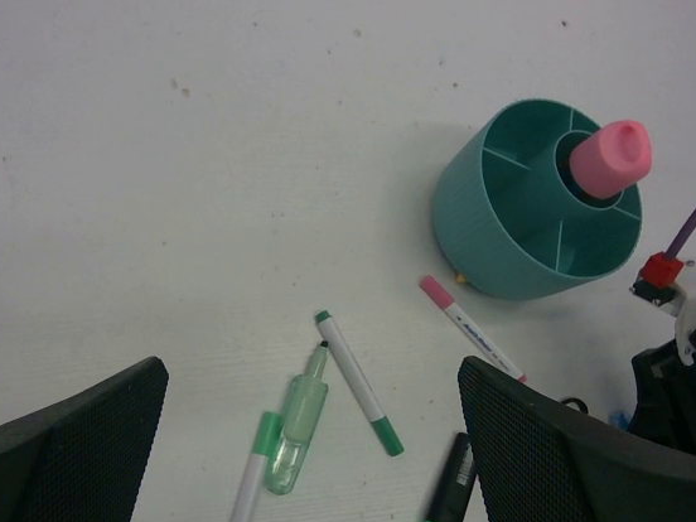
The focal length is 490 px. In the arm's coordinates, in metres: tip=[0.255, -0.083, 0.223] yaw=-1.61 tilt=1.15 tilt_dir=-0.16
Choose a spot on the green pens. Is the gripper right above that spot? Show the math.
Green pens: at (357, 382)
Spot straight below the gripper: (233, 425)
Gap right in the picture ≈ 0.091 m
Gap up in the picture ≈ 0.034 m
Picture right, in the arm's axes = (cos(yaw), sin(yaw)) = (cos(-1.61), sin(-1.61)) = (-0.039, -0.999)
Picture up, in the arm's axes = (-sin(yaw), cos(yaw)) = (0.999, -0.039)
Move = gap right · picture right + gap up · picture up = 0.091 · (-0.039, -0.999) + 0.034 · (0.999, -0.039) = (0.030, -0.092) m
New position = tip + move = (0.255, -0.083) + (0.030, -0.092) = (0.285, -0.175) m
Distance to move = √(0.030² + (-0.092)²) = 0.097 m
Lined up (within 0.02 m)? 0.097 ≥ 0.02, so no
